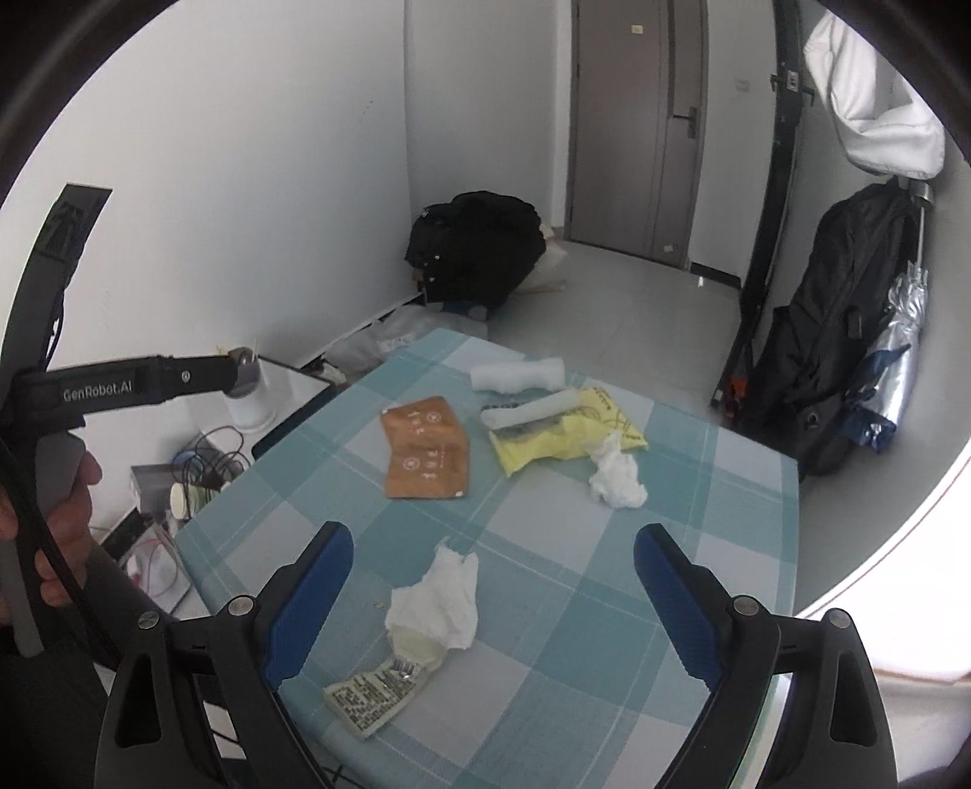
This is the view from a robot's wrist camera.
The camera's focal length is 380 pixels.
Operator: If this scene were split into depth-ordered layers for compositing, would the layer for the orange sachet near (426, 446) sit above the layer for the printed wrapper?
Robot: no
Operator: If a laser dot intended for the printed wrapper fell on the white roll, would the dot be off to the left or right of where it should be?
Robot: right
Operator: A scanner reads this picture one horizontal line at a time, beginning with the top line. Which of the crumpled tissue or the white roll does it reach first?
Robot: the white roll
